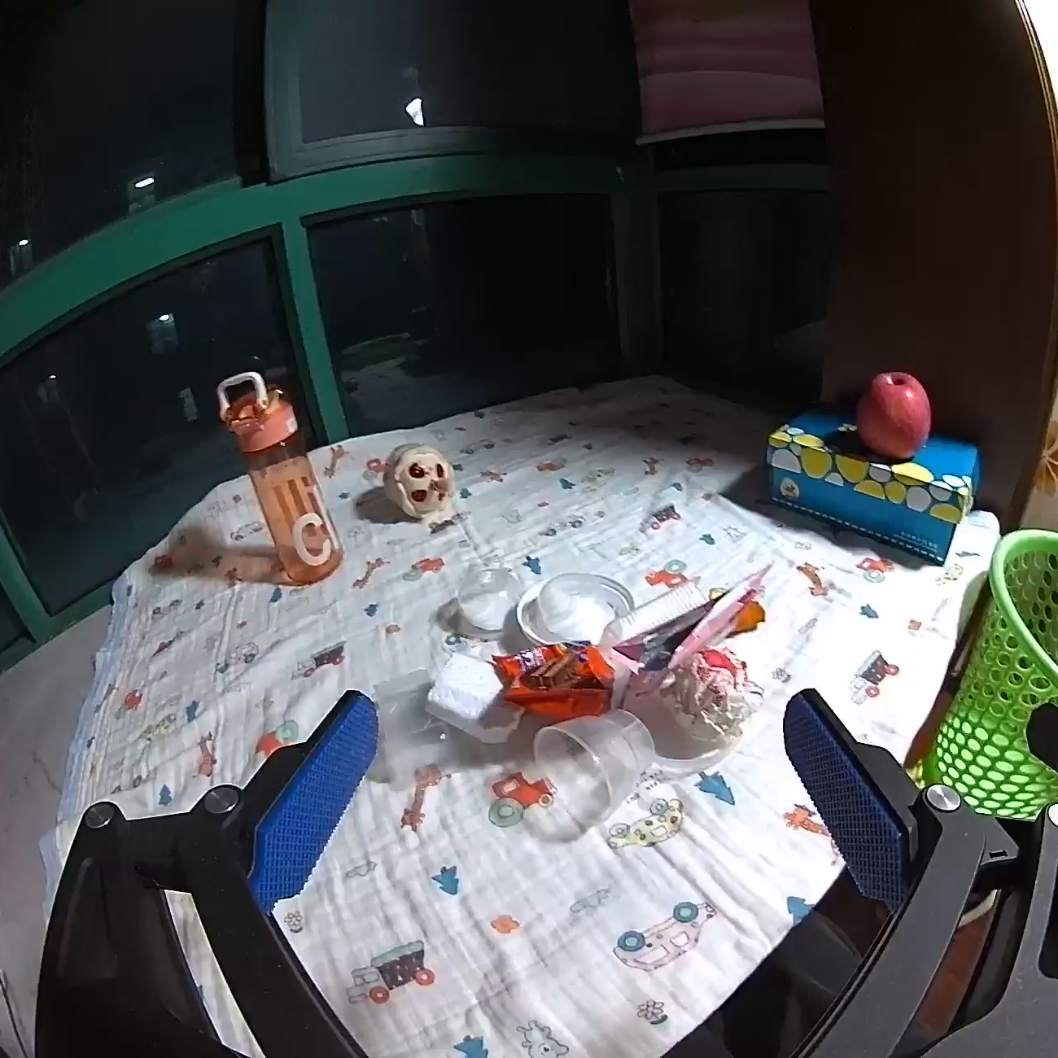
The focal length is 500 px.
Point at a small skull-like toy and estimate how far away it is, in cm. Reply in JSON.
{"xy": [416, 479], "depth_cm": 55.0}
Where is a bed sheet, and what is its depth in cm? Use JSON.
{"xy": [456, 934], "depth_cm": 20.9}
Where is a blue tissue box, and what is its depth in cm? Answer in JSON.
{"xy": [823, 472], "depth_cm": 46.3}
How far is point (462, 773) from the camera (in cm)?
30.1
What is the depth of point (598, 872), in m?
0.238
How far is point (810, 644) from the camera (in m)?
0.357
